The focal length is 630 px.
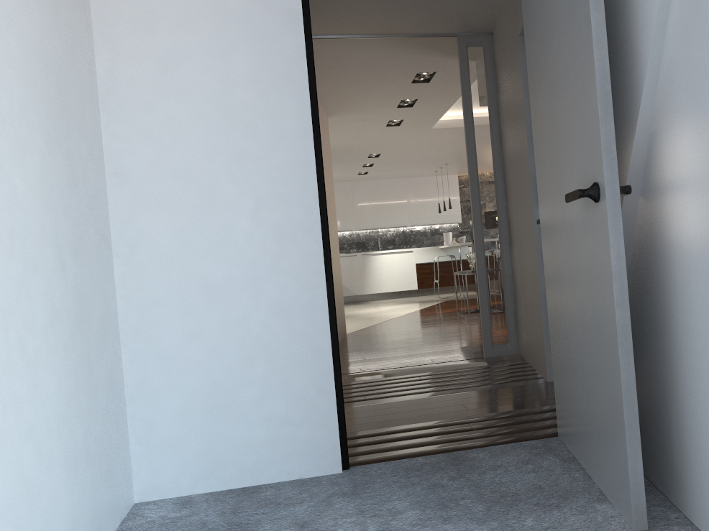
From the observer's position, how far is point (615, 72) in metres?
1.88

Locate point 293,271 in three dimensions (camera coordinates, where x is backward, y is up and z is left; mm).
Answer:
(-2499, -22, 235)

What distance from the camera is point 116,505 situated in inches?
88.1

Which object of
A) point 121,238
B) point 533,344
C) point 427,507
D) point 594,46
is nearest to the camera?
point 594,46

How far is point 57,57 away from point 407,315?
7213 mm

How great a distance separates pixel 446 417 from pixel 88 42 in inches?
88.6

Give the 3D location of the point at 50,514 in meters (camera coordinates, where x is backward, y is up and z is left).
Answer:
(-1.72, -0.63, 0.77)

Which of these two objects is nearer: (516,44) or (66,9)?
(66,9)

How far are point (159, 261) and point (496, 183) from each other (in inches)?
120

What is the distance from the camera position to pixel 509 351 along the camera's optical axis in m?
4.81

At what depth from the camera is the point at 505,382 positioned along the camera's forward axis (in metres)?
3.84

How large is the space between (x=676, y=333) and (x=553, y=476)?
76cm

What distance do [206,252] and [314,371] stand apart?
0.61 m

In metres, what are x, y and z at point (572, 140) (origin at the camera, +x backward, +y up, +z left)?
(-1.99, 0.41, -0.71)

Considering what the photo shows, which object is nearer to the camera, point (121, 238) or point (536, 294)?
point (121, 238)

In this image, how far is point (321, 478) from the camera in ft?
8.10

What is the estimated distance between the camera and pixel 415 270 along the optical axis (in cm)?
1293

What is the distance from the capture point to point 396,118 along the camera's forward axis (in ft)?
24.8

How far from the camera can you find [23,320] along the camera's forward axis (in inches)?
65.3

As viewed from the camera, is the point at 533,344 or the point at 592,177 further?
the point at 533,344

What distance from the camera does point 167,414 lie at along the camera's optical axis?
8.08ft

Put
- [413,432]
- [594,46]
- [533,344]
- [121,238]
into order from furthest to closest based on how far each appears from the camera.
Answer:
[533,344]
[413,432]
[121,238]
[594,46]

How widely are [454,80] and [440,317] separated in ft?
10.7
